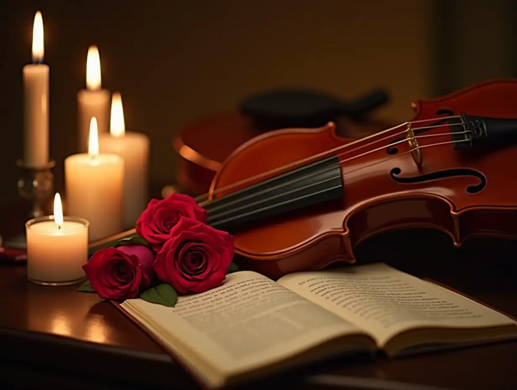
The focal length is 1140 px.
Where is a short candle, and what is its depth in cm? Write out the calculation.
Position in the image: (131, 162)
Endpoints: (115, 92), (134, 227)
Span in pixels = sqrt((134 - 115)^2 + (227 - 92)^2) = 136 px
Actual span ≈ 12.8 cm
Distance from the camera = focal length * actual span / span in pixels = 1140 * 12.8 / 136 = 107.3 cm
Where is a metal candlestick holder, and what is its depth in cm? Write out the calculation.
Position in the image: (33, 192)
Endpoints: (19, 248), (40, 166)
Span in pixels = sqrt((40 - 19)^2 + (248 - 166)^2) = 85 px
Actual span ≈ 7.5 cm
Distance from the camera = focal length * actual span / span in pixels = 1140 * 7.5 / 85 = 100.6 cm
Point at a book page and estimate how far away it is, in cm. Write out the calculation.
Position in the image: (243, 322)
Endpoints: (123, 306), (371, 339)
Span in pixels = sqrt((371 - 123)^2 + (339 - 306)^2) = 250 px
Actual span ≈ 17.9 cm
Distance from the camera = focal length * actual span / span in pixels = 1140 * 17.9 / 250 = 81.6 cm
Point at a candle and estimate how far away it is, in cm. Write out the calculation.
Position in the image: (36, 101)
Endpoints: (35, 164), (37, 12)
Span in pixels = sqrt((37 - 35)^2 + (164 - 12)^2) = 152 px
Actual span ≈ 13.4 cm
Distance from the camera = focal length * actual span / span in pixels = 1140 * 13.4 / 152 = 100.5 cm
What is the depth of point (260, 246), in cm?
92.4
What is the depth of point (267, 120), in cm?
122.5
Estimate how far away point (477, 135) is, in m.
0.92
